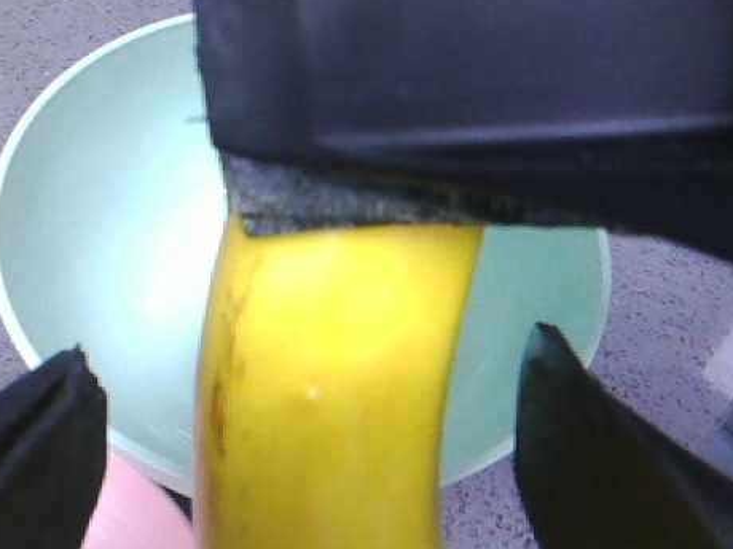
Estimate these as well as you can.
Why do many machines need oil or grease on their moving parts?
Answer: Oil or grease reduces friction, so the parts move smoothly and wear out more slowly.
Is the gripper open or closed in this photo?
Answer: The gripper looks open, with its two dark fingers spread apart.
Measure the banana @ [333, 414] to the bowl @ [109, 241], straight line. Measure in inches. Answer in JSON.
Answer: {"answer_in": 8.7}
How far does the camera sit from the banana @ [333, 414] in inches? Answer in JSON.
Answer: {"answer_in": 3.9}
From where the camera stands, is the surface at [595, 400] or the bowl @ [109, 241] closer? Answer in JSON.
Answer: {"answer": "surface at [595, 400]"}
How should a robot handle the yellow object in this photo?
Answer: It should grip it gently, since squeezing too hard could bruise or crush it.
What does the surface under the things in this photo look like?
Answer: It is a greyish surface covered in small dark speckles.
From where the camera stands, is the surface at [478, 447] or the surface at [142, 541] closer? Answer in JSON.
Answer: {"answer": "surface at [478, 447]"}
